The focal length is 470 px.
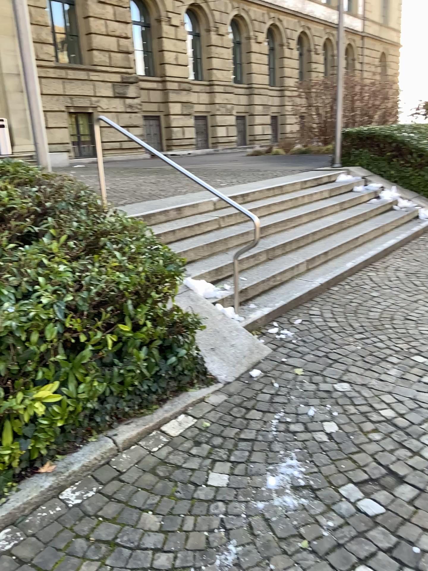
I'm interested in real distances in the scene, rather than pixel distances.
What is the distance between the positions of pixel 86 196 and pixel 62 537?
2253 millimetres

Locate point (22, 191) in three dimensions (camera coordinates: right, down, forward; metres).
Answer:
(-1.30, -0.60, 3.23)

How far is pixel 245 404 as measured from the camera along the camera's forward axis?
117 inches

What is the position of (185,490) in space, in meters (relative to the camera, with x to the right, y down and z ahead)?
(-0.13, 1.01, 2.25)

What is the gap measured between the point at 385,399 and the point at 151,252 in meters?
1.75

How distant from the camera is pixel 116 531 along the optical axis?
6.72 feet

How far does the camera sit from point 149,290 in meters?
2.92

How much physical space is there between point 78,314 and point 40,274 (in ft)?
1.00

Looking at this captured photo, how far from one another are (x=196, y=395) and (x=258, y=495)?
0.96 m

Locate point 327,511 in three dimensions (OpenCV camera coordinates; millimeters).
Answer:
(506, 1021, 2082)

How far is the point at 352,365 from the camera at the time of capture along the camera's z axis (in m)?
3.38

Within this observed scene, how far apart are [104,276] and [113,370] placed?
52 centimetres

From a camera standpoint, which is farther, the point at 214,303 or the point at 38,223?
the point at 214,303

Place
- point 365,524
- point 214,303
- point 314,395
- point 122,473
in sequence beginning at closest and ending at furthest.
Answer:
1. point 365,524
2. point 122,473
3. point 314,395
4. point 214,303

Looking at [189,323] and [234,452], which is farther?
[189,323]

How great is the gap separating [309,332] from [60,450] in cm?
226

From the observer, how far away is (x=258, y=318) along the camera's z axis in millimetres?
4109

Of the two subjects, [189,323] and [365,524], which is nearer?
[365,524]

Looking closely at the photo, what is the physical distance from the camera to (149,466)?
2432 mm

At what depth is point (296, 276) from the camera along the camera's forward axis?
498 cm

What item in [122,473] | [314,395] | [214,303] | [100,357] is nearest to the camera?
[122,473]

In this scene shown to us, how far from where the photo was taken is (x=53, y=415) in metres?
2.34

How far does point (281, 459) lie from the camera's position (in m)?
2.44
